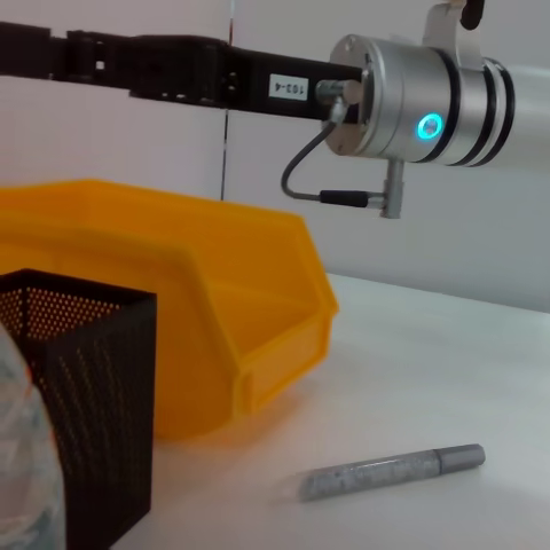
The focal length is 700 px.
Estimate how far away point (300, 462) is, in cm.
39.9
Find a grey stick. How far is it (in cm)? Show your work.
Position in the image: (390, 472)
Edges: (284, 490), (484, 452)
Size in the image = √((484 - 284)² + (490 - 452)²) = 204 px
Actual size ≈ 12.1 cm
Distance = focal length · actual size / size in the image = 700 · 12.1 / 204 = 41.5 cm
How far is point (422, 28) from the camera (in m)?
0.760
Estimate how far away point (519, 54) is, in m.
0.743
